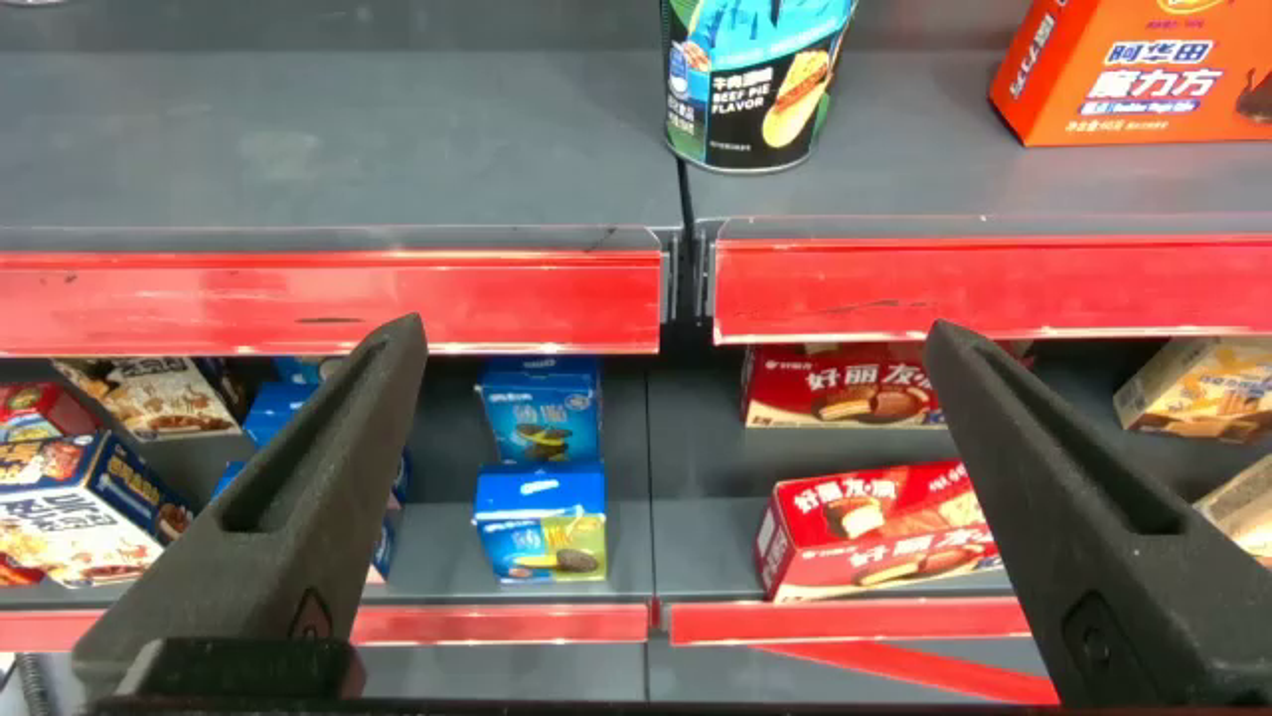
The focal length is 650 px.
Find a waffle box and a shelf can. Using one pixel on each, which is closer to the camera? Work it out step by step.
Waffle box: pixel (871, 528), depth ≈ 47.2 cm
Shelf can: pixel (752, 48), depth ≈ 21.9 cm
Depths: 21.9 < 47.2
Closer to the camera: shelf can
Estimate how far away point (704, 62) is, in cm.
22.6
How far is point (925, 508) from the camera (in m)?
0.479
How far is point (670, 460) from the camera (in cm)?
61.7
